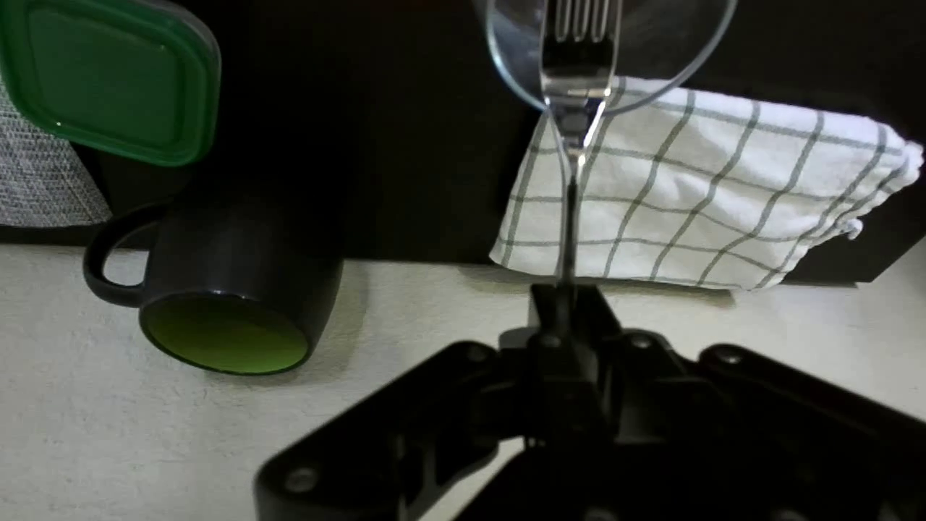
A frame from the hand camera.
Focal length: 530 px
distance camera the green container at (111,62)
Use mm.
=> Around 239 millimeters.
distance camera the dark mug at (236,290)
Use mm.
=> Around 257 millimeters.
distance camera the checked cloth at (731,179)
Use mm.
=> Around 321 millimeters.
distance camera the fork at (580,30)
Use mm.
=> Around 155 millimeters.
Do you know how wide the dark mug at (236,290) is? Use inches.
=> Around 5 inches.
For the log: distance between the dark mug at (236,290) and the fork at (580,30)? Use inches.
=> Around 8 inches.
